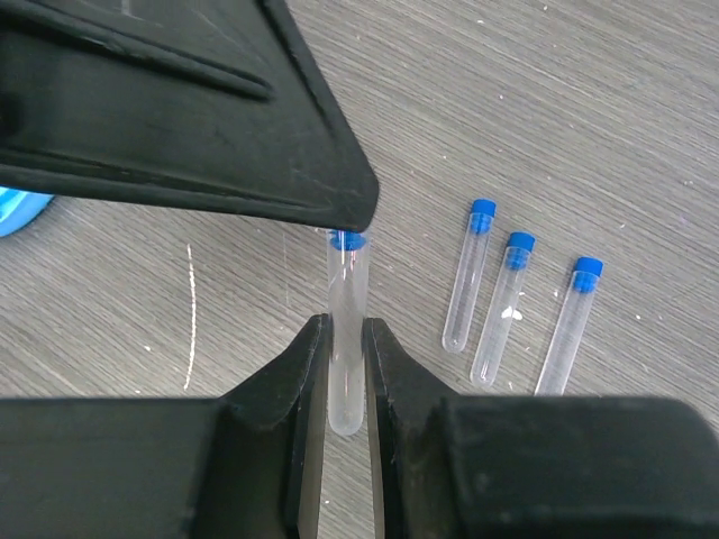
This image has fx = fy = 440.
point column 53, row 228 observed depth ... 10.1 inches
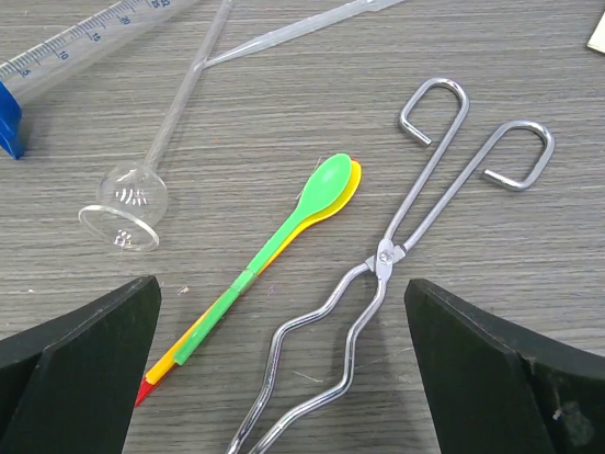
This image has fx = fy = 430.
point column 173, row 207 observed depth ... 8.2 inches
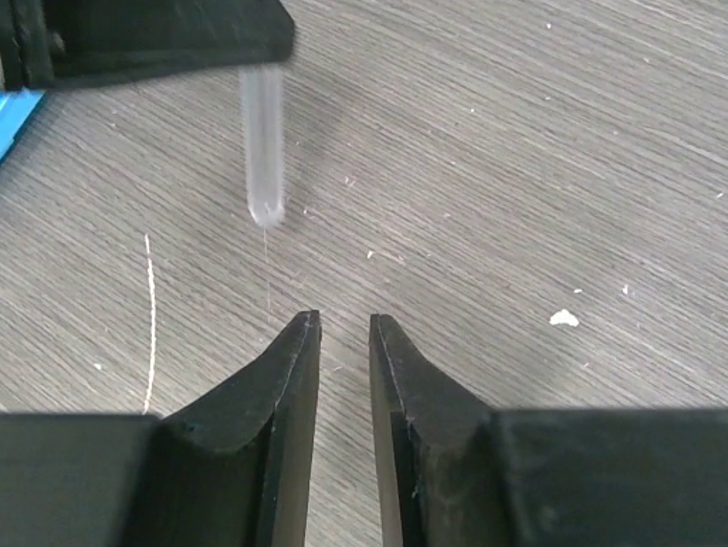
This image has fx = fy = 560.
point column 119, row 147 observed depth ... 10.2 inches
